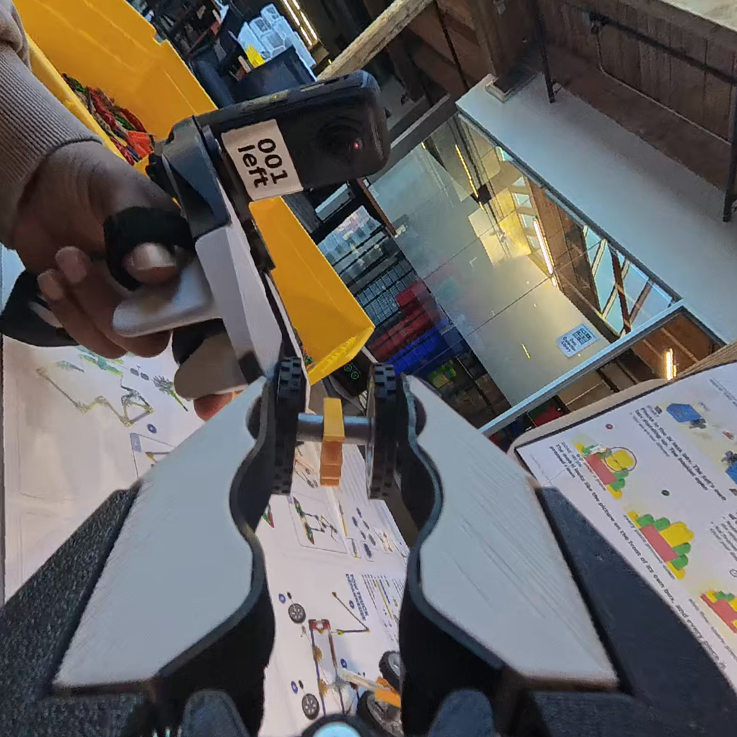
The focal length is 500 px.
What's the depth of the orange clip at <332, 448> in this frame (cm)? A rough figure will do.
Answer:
15 centimeters.
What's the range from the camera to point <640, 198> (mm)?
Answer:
4715 millimeters.
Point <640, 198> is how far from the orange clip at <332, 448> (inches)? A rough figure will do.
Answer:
210 inches.
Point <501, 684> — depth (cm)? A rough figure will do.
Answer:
6 centimeters.
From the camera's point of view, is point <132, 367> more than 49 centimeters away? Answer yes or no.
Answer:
No.
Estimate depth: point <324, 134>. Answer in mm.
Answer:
261 millimeters.
